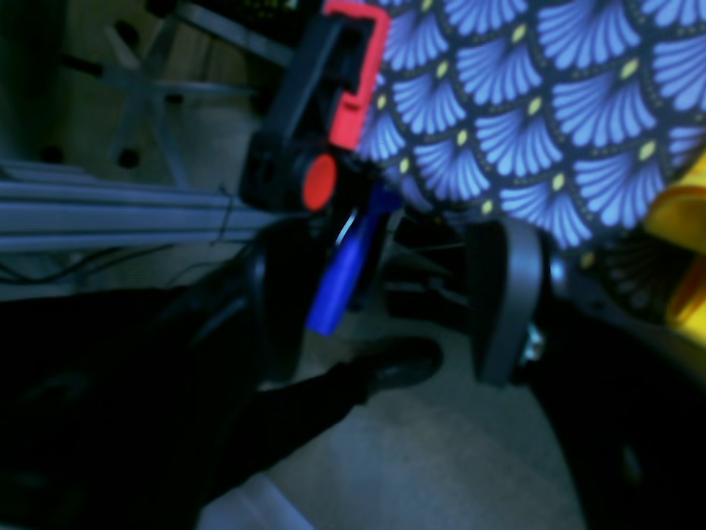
Input: the camera and the spot at pixel (200, 72) less than 300 centimeters apart?
A) Yes
B) No
Output: A
Input: Check whether the spot at pixel (271, 124) lies at a greater depth than the spot at pixel (365, 504).
A) Yes
B) No
Output: B
Input: Quick one: depth of the spot at pixel (286, 470)?
A) 60.4 centimeters
B) 30.0 centimeters
C) 121.8 centimeters
D) 245.5 centimeters
Output: C
Input: Depth to the spot at pixel (198, 101), please.
A) 255.3 centimeters
B) 134.6 centimeters
Output: B
Input: From the camera's viewpoint, is the spot at pixel (421, 158) closer in than the spot at pixel (465, 427)?
A) No
B) Yes
Output: B
Input: Could you tell me how far apart the spot at pixel (465, 427) and the spot at pixel (198, 101) really are?
A) 394.6 centimeters
B) 223.4 centimeters
C) 126.4 centimeters
Output: C
Input: I need the actual distance from the spot at pixel (200, 72) to the spot at pixel (421, 158), not the on-screen one.
A) 139.7 centimeters
B) 634.7 centimeters
C) 1353.0 centimeters
D) 297.8 centimeters
Output: A
Input: Work out how far the spot at pixel (286, 470) is from the spot at pixel (271, 124).
A) 216.6 centimeters
B) 127.4 centimeters
Output: B
